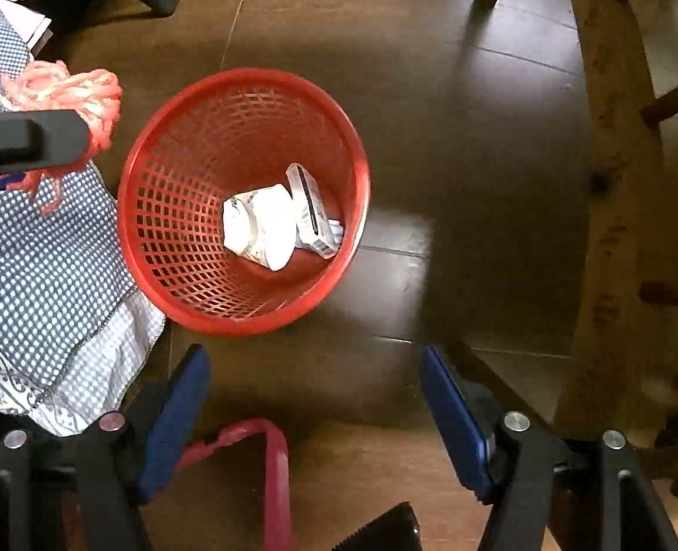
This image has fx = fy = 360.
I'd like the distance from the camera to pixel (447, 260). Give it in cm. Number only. 41.3
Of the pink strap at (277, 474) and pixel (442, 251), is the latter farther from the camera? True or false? true
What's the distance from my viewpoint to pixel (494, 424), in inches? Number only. 3.1
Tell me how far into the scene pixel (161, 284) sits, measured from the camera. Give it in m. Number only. 0.265
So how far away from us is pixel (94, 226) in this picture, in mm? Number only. 283
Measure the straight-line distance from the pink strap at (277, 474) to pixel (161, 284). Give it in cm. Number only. 21.4
